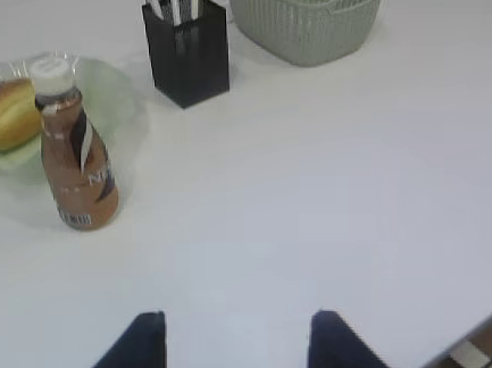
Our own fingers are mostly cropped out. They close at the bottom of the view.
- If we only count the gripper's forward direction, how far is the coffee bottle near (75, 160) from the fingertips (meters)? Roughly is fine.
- around 0.36 m
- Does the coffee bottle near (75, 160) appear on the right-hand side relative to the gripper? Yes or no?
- no
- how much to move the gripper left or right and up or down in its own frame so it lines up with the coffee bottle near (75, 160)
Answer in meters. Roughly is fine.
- 0.13 m to the left, 0.06 m down
